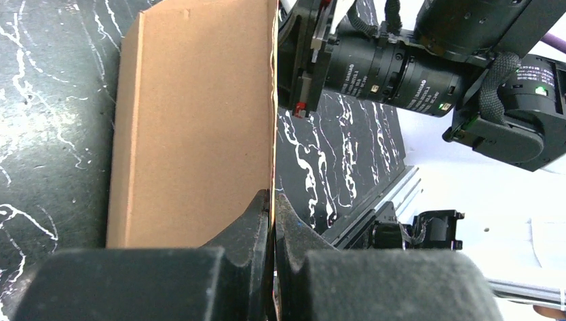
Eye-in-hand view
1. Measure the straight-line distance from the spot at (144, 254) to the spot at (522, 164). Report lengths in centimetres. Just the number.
29.4
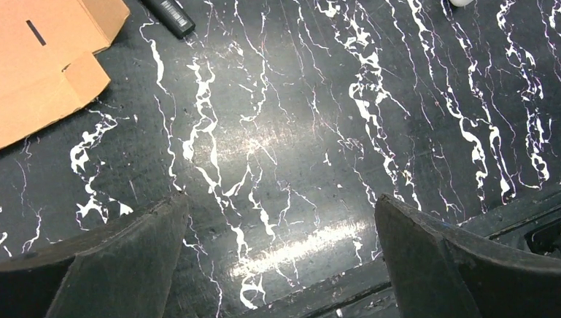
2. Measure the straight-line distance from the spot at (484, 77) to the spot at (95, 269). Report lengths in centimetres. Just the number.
53.4
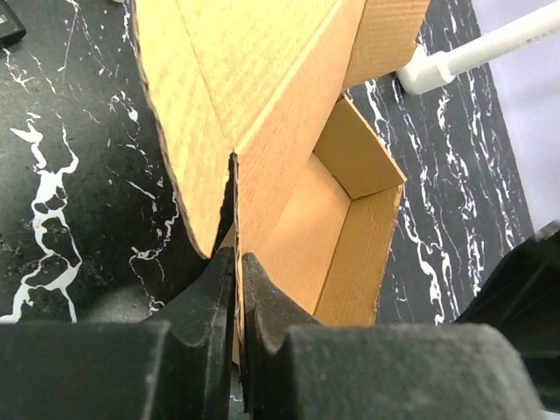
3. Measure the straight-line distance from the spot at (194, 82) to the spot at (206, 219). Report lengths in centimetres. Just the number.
3.4
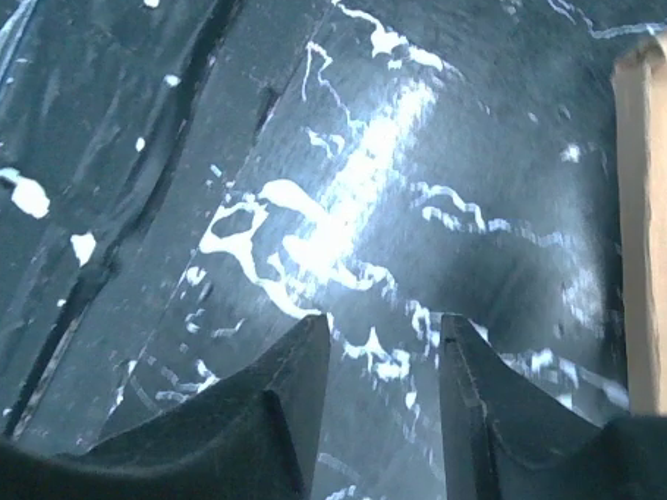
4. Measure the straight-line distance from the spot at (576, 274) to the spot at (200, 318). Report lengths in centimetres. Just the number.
13.9
